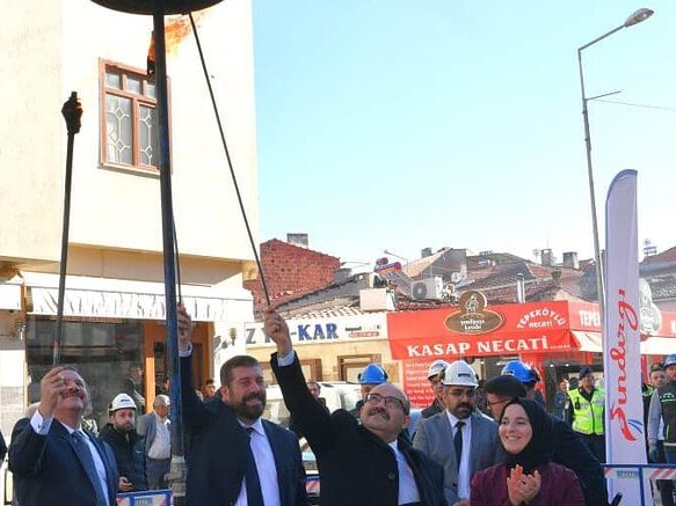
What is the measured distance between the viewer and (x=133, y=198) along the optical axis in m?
16.3

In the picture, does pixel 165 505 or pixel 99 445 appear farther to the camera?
pixel 165 505

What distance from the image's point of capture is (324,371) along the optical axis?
103 feet

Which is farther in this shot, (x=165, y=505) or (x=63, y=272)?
(x=165, y=505)

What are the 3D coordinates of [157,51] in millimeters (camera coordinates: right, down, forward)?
(-877, -979, 4875)

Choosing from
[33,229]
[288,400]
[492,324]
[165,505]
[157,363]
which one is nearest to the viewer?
[288,400]

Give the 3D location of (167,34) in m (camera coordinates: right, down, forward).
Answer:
(-1.12, -1.44, 6.61)

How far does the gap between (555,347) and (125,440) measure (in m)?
17.3

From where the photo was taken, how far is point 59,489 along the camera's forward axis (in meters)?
4.83

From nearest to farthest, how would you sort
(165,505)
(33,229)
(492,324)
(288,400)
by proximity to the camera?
(288,400), (165,505), (33,229), (492,324)

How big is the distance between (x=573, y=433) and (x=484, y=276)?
1959 inches

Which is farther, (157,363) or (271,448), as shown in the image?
(157,363)

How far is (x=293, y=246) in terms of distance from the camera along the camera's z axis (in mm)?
39507

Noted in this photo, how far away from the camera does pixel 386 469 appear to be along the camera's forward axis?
4.60 meters

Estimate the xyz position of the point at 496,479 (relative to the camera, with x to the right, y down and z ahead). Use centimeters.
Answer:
(68, 98, 451)

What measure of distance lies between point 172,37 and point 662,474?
5.23 m

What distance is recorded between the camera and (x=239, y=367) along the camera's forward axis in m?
5.16

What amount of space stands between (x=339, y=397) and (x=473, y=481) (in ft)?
55.9

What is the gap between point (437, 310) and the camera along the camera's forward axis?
28316 millimetres

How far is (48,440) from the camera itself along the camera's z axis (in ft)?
15.8

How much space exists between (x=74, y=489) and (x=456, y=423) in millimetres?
3150

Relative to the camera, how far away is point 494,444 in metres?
7.04

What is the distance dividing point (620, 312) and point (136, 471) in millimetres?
5731
